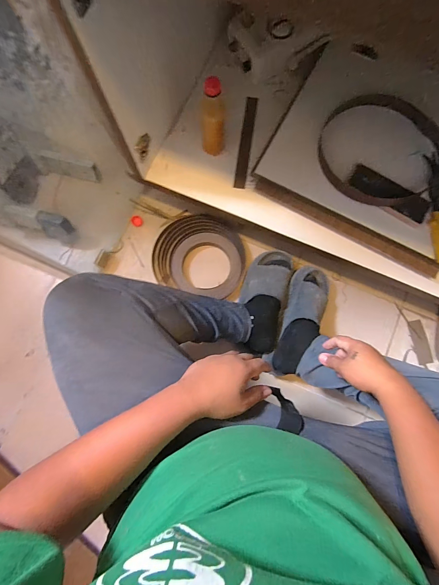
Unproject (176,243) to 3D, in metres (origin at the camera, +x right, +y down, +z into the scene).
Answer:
(-0.113, -0.128, 0.749)

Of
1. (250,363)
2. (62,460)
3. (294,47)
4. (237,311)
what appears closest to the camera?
(62,460)

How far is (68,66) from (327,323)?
2.441ft

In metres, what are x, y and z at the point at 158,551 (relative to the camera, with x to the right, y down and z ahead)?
(-0.043, 0.182, 0.200)

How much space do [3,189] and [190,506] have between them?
0.82 metres

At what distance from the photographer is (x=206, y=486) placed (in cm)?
27.9

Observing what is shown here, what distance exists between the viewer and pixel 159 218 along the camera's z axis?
2.621 ft

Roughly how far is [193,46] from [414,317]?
87.5 centimetres

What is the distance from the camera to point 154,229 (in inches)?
31.52

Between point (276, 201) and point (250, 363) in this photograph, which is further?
point (276, 201)

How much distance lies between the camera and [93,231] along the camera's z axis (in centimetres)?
79.4

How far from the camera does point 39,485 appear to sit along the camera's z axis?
293mm

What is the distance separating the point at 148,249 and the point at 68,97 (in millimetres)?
394

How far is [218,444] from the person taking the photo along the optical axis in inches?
13.05

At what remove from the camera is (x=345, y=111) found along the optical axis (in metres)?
0.65

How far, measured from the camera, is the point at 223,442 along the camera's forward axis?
333mm

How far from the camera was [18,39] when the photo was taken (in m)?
0.34

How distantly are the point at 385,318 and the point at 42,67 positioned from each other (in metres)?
0.86

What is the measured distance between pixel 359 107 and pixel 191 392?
714 millimetres

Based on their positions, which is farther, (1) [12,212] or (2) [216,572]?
(1) [12,212]

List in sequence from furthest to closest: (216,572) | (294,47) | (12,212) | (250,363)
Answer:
(12,212)
(294,47)
(250,363)
(216,572)

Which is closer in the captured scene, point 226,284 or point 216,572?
point 216,572

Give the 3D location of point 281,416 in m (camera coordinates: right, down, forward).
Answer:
(0.090, 0.179, 0.410)
